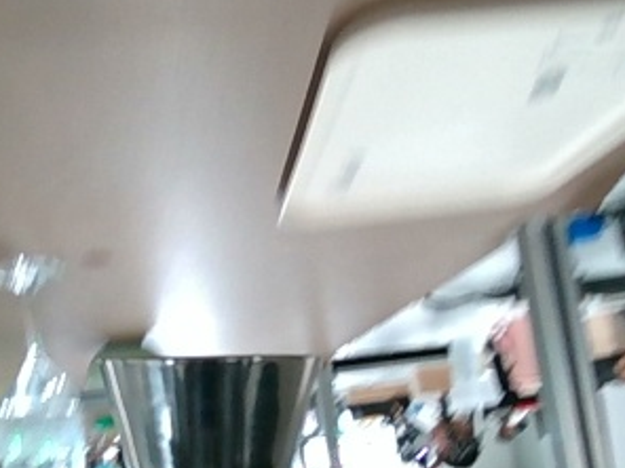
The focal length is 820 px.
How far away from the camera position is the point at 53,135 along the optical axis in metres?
0.46

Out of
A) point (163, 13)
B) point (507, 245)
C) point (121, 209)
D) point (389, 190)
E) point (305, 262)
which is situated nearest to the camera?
point (163, 13)

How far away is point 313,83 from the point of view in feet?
1.46

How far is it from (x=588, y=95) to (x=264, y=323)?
820 mm

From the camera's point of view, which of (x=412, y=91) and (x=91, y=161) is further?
(x=91, y=161)

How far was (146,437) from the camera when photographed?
13.4 centimetres

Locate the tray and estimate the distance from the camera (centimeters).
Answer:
[531, 95], 50.4 centimeters

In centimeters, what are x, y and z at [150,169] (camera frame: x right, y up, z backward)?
(-10.5, 4.1, -53.3)

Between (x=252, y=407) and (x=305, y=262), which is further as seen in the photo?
(x=305, y=262)

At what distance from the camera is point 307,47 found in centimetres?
40.7

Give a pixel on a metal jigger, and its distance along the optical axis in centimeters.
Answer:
[210, 454], 13.2 centimeters

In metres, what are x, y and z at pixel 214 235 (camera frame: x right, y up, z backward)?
(-0.085, -0.002, -0.707)

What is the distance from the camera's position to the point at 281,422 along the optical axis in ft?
0.45

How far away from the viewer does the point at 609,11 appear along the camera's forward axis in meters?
0.41

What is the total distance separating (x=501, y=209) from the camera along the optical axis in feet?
2.52

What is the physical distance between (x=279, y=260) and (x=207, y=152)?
33.9 centimetres

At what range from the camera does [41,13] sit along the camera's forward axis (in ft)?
1.11

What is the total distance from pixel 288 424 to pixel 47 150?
378mm

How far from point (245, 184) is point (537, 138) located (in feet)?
0.67
